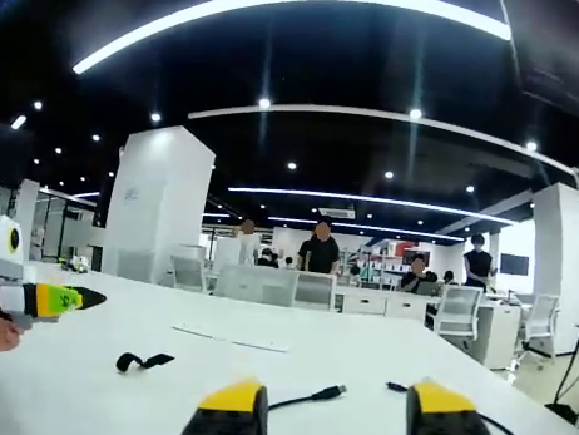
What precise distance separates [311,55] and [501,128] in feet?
7.91

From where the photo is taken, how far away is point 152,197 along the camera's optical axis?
2987 mm

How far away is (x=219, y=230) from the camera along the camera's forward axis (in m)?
5.77

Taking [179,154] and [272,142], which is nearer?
[179,154]

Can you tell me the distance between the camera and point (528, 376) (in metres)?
1.49

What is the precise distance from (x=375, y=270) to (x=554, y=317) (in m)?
3.60

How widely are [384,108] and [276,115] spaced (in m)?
1.44

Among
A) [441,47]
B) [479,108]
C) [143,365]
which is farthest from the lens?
[479,108]

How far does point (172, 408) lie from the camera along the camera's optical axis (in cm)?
23.2

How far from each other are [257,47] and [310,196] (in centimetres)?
377.4

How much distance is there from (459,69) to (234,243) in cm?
290.7

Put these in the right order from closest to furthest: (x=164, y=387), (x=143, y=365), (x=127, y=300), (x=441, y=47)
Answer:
(x=164, y=387), (x=143, y=365), (x=127, y=300), (x=441, y=47)

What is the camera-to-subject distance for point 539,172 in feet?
8.93

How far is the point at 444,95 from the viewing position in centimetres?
230.9

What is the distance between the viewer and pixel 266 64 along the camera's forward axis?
249.8 centimetres

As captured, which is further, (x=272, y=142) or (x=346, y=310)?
(x=272, y=142)

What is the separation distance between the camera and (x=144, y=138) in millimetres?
3199

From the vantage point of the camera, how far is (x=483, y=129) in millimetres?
2553

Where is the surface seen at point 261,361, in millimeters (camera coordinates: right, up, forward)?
(-61, -264, 439)

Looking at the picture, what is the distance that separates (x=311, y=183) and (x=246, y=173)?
1.38 metres

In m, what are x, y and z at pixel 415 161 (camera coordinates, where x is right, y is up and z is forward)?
(1.972, 0.972, 3.845)

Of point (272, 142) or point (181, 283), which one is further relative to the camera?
point (272, 142)

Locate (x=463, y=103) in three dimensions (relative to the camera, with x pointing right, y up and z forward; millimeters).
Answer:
(1834, 1382, 2294)
